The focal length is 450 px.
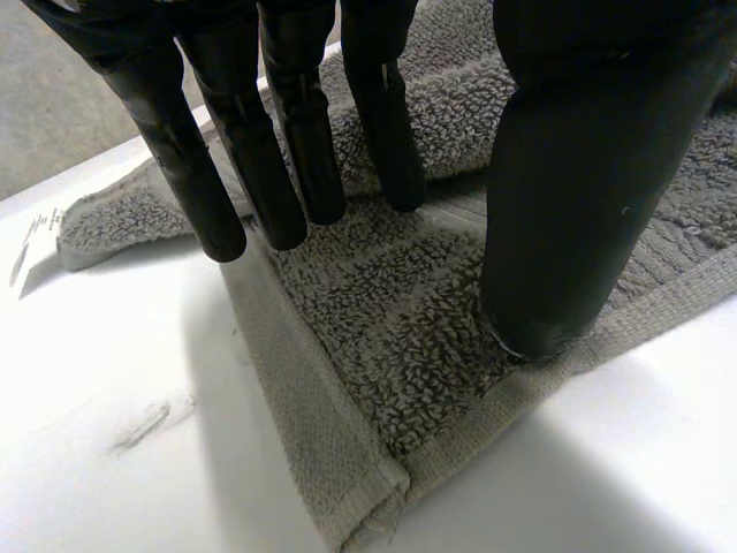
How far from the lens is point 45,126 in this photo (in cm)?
55.3

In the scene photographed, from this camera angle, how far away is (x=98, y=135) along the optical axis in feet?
1.904

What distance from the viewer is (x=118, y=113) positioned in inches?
22.82

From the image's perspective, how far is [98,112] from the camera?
0.571 m

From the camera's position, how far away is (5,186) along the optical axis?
0.561 meters

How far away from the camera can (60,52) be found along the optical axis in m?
0.530

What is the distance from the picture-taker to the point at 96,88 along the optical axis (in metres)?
0.559

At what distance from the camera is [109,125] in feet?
1.909
